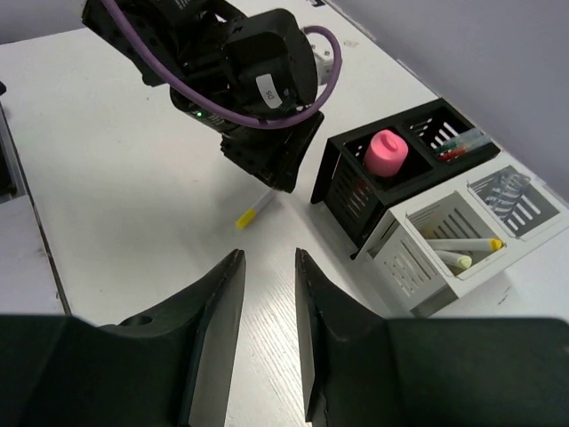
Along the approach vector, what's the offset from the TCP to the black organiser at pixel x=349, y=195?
Depth-wise, along the approach, the black organiser at pixel x=349, y=195 lies in front of the fingers by 213 mm.
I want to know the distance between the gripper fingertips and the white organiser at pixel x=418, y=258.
The white organiser at pixel x=418, y=258 lies roughly 252 mm from the fingertips.
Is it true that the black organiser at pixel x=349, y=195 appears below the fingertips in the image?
No.
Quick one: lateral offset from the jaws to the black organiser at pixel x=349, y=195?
Centering the tool tip on the black organiser at pixel x=349, y=195 calls for a sideways translation of 85 mm right.
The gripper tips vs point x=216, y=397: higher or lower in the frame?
In the frame, the gripper tips appear higher than point x=216, y=397.
